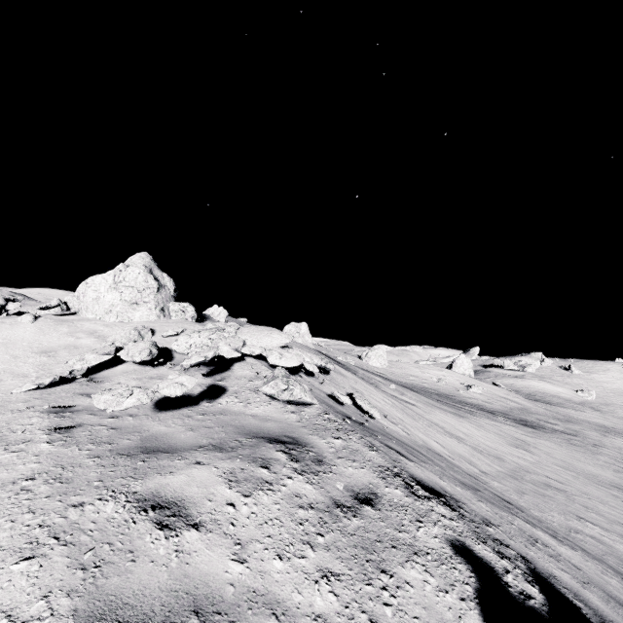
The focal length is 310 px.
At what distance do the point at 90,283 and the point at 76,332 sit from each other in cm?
203

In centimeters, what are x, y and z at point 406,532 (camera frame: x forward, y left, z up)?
(360, -110, -256)

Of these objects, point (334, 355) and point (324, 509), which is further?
point (334, 355)

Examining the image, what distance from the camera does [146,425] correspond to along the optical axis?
15.3ft

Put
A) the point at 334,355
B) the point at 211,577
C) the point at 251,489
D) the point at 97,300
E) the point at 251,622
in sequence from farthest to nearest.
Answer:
the point at 334,355 → the point at 97,300 → the point at 251,489 → the point at 211,577 → the point at 251,622

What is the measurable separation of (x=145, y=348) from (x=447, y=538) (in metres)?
6.41

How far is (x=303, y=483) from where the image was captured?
3.82 metres

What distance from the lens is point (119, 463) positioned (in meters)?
3.46

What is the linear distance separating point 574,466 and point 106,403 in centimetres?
2221

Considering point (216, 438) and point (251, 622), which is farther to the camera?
point (216, 438)

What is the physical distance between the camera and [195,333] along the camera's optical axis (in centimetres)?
830

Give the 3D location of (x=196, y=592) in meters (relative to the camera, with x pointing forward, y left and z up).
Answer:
(2.33, 0.86, -2.10)

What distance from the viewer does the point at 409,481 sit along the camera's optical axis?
4.54m

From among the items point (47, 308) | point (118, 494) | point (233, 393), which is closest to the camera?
point (118, 494)

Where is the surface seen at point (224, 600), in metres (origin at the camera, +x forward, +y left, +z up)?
(2.35, 0.66, -2.18)

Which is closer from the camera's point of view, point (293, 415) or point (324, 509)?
point (324, 509)

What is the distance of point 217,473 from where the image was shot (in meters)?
3.53

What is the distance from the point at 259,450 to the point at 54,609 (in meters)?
2.47

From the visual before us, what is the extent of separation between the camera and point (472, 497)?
5.49 m

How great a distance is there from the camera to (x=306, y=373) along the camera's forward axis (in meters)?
10.4

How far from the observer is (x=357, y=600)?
271 centimetres

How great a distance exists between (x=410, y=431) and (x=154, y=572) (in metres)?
8.99

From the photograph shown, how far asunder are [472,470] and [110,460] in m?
9.82
